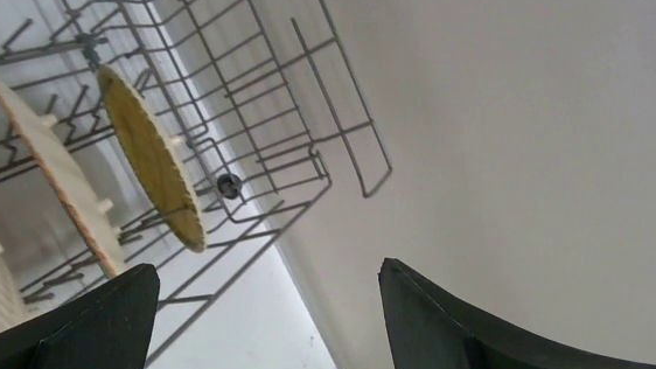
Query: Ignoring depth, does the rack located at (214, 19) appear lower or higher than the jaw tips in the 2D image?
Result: higher
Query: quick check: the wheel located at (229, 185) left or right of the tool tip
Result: left
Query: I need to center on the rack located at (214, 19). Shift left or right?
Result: left
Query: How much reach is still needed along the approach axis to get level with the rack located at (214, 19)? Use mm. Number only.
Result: 415
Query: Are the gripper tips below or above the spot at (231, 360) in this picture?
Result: above
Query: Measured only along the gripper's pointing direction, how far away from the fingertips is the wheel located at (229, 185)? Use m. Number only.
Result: 0.323
